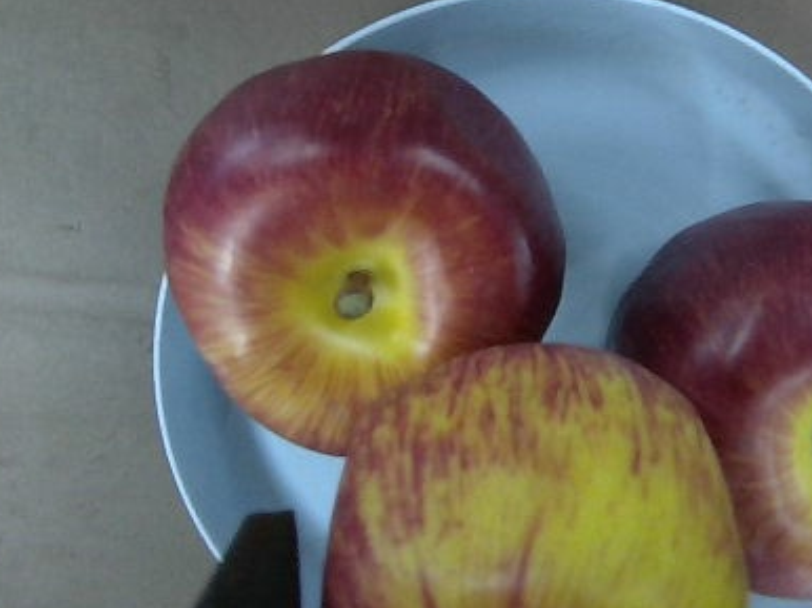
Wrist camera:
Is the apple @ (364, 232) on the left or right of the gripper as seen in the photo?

left

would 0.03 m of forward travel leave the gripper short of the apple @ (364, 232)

No.

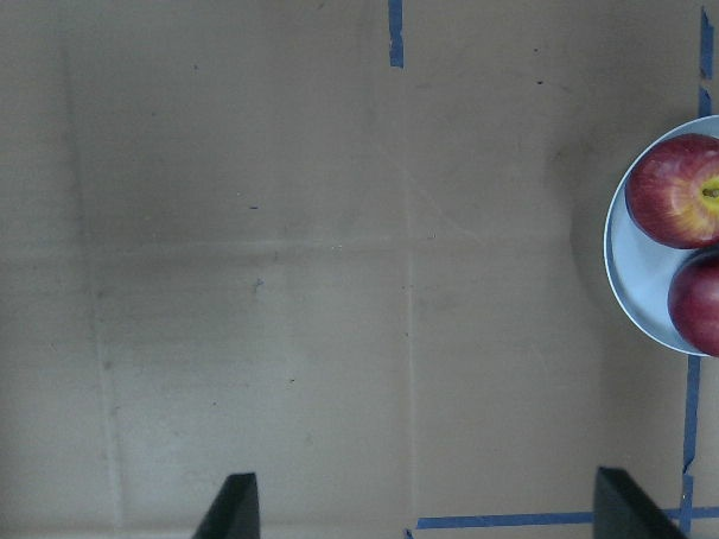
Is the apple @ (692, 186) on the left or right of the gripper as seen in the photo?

right

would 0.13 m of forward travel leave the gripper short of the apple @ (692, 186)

Yes.

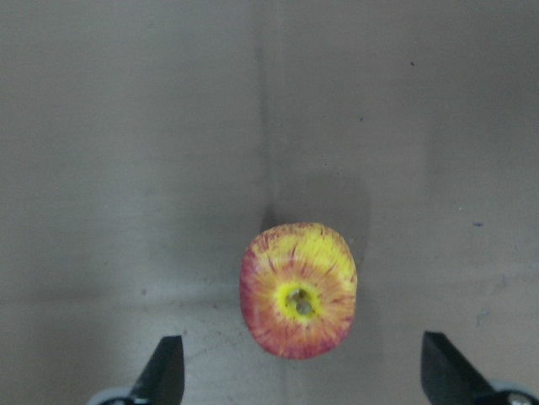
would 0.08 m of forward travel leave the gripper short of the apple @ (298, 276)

No.

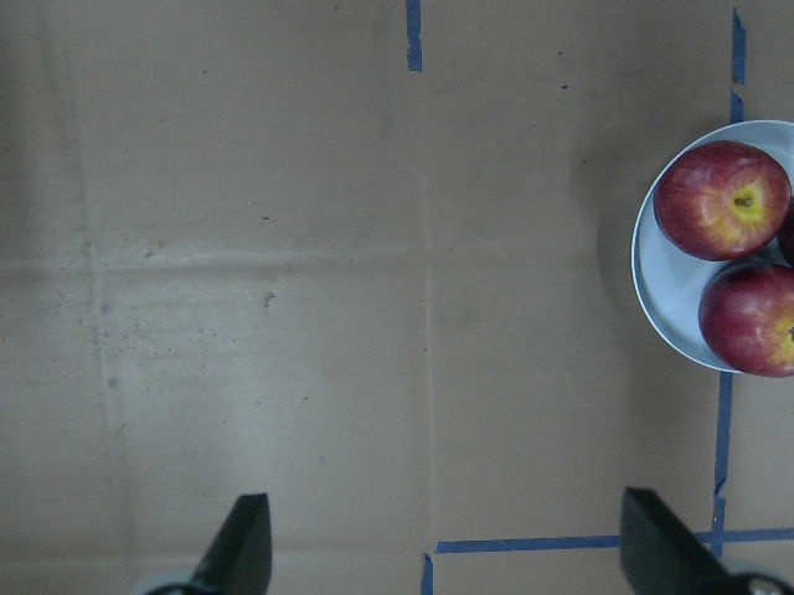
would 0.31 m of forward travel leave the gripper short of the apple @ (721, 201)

No.

